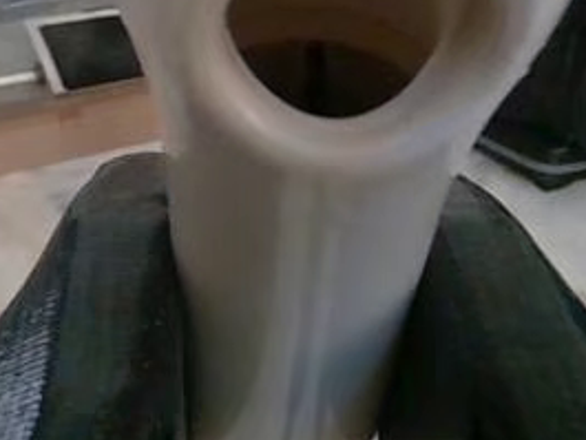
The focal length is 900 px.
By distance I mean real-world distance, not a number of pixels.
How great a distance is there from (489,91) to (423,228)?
0.47 inches

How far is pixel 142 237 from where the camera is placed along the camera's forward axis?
2.94 inches

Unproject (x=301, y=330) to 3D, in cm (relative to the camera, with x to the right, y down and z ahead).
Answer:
(0.1, 0.8, 7.2)

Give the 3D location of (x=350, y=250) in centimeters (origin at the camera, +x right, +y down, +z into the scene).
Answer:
(0.4, 0.2, 6.6)

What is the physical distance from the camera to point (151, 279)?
0.234 ft

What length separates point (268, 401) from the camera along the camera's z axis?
0.262ft

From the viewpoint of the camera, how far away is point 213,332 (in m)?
0.075

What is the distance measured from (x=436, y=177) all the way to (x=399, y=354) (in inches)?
0.87

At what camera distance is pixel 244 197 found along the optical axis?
63 millimetres

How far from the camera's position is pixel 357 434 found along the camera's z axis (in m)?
0.089

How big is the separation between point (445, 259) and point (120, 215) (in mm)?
28

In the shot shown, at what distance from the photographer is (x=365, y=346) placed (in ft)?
0.249

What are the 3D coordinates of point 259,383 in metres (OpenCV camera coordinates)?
(-0.003, 0.014, 0.078)

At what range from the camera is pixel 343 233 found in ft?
0.213

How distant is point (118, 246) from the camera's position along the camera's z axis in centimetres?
7.4
